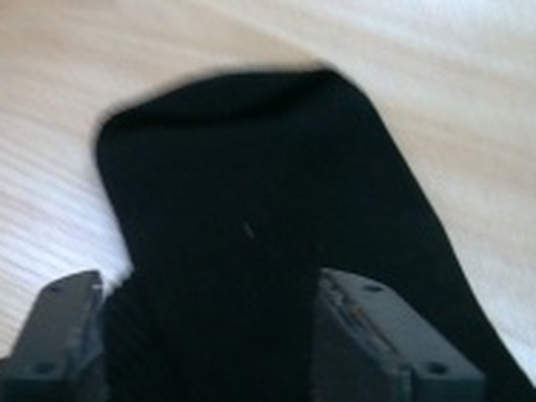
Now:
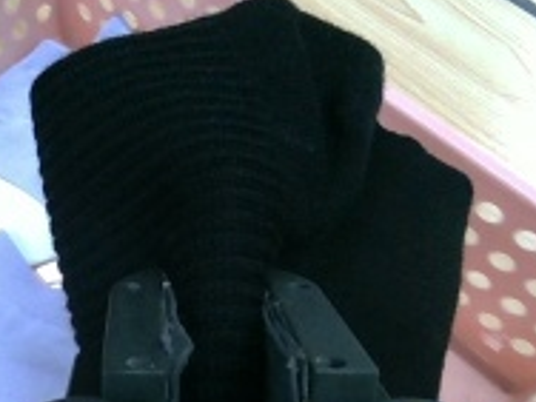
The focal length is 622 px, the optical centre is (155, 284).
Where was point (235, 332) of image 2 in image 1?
moved
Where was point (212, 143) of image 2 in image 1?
moved
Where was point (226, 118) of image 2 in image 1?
moved
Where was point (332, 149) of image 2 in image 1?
moved
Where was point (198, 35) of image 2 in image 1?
moved
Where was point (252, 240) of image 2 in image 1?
moved
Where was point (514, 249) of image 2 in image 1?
out of view
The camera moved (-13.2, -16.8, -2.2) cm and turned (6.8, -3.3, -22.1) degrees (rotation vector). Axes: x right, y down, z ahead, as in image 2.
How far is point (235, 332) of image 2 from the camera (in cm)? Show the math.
Same point in image 1: it moved, so can't triangulate
Estimated depth ≈ 9.3 cm
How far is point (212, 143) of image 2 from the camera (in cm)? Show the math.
Same point in image 1: it moved, so can't triangulate
Estimated depth ≈ 9.8 cm
